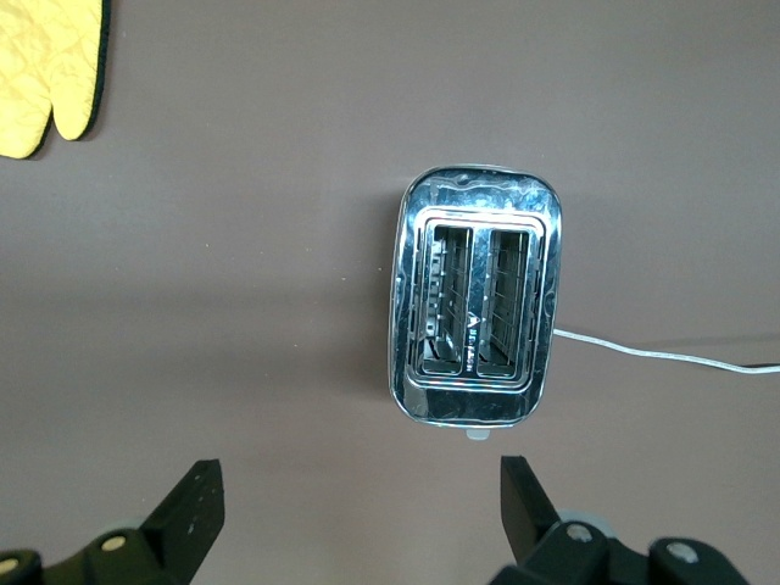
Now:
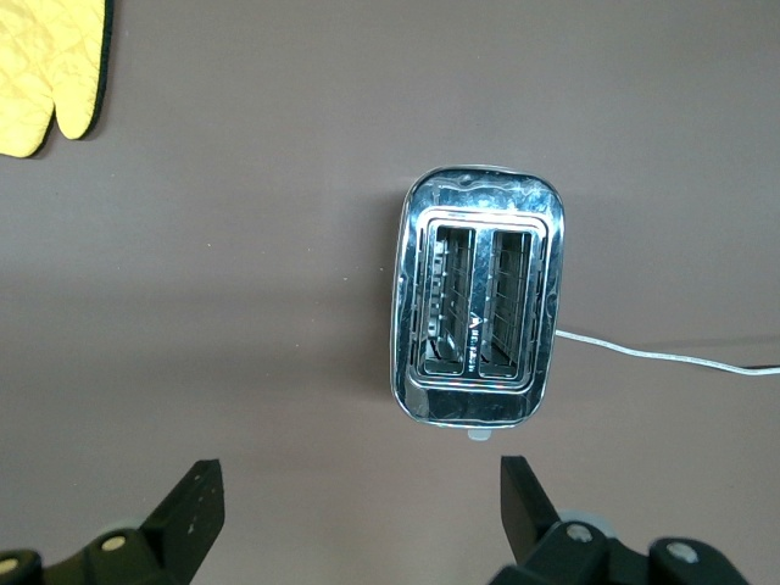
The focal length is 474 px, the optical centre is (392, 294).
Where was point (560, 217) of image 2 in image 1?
[557, 216]
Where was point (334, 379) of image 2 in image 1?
[333, 379]
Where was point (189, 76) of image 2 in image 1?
[187, 76]
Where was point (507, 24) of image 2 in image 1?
[505, 24]
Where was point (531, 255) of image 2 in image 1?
[529, 254]
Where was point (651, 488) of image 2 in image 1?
[650, 487]
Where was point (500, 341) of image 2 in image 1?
[498, 341]
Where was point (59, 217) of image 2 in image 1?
[57, 218]
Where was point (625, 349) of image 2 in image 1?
[624, 348]
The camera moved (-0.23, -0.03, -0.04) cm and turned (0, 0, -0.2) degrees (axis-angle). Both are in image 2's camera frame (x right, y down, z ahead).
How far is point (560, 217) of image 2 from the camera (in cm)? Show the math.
In image 1: (557, 216)
Lens distortion: small
Without the rotation = (557, 216) rotated by (0, 0, 0.2) degrees = (557, 217)
Disparity in x = 557 - 560 = -3 px, too small to triangulate
Depth ≈ 43.6 cm
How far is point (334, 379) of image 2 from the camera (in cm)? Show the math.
In image 1: (333, 379)
Lens distortion: small
Without the rotation = (333, 379) rotated by (0, 0, 0.2) degrees = (333, 379)
Disparity in x = 333 - 334 = -1 px, too small to triangulate
Depth ≈ 64.0 cm
